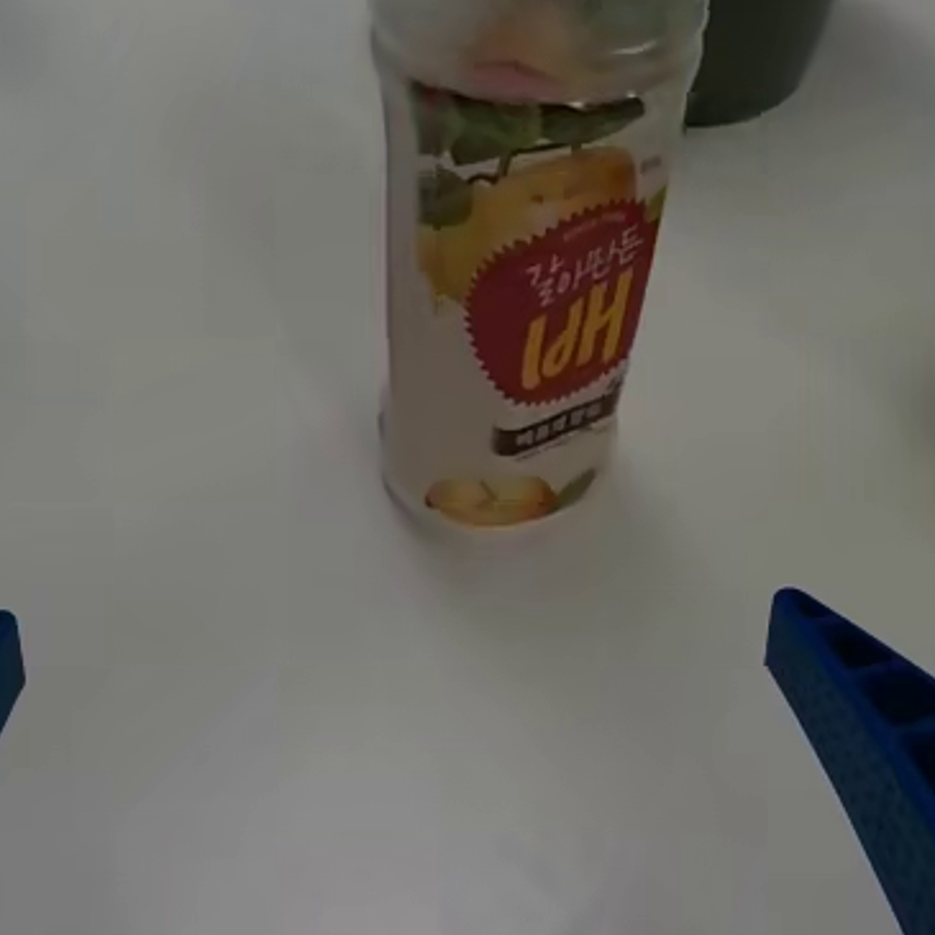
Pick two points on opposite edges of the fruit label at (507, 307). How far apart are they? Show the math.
Real size ~ 5.7 cm
Edges: (388, 296), (635, 319)
Size in the image = sqrt((635 - 388)**2 + (319 - 296)**2) = 248 px
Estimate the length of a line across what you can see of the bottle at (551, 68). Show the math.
Real size ~ 6.0 cm
Edges: (379, 73), (694, 64)
Size in the image = sqrt((694 - 379)**2 + (73 - 64)**2) = 315 px
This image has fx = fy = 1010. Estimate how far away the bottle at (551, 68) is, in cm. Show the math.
Depth = focal length * real size / size in the image = 1010 * 6.0 / 315 = 19.2 cm
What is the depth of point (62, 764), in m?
0.227
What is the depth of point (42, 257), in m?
0.363
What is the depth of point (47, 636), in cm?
25.0
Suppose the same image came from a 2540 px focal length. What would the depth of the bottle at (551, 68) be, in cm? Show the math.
Depth = focal length * real size / size in the image = 2540 * 6.0 / 315 = 48.4 cm
